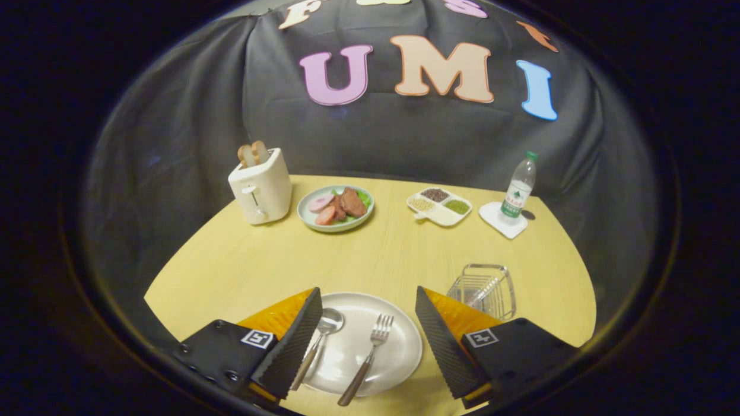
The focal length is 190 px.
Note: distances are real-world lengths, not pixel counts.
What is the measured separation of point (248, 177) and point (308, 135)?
0.41 meters

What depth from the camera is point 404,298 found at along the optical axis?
0.29 meters

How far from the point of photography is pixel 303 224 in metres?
0.48

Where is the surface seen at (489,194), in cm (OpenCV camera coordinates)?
(39.1, -5.3, 55.3)

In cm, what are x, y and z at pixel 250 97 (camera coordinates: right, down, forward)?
(-57.1, -61.2, 64.7)

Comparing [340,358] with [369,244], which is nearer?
[340,358]

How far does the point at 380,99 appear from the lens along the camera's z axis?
0.57m

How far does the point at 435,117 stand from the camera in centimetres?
56.4

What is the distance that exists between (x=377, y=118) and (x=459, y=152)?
321mm

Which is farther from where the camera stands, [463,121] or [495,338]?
[463,121]

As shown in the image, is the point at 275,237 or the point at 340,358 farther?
the point at 275,237

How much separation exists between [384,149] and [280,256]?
0.54m

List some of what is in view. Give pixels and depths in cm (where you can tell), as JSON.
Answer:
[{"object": "water bottle", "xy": [518, 188]}, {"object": "wooden counter", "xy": [257, 260], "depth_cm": 37.4}, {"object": "spoon", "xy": [333, 318], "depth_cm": 24.9}, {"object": "white toaster", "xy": [260, 186], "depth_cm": 42.0}, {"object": "wire cutlery holder", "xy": [483, 288]}, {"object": "white plate", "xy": [400, 349], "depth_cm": 20.2}]

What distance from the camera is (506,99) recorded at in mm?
435

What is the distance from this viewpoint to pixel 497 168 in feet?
1.95

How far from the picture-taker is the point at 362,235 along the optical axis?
0.44m

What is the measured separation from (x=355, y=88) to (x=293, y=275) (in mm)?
684

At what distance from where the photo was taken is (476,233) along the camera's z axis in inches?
16.15
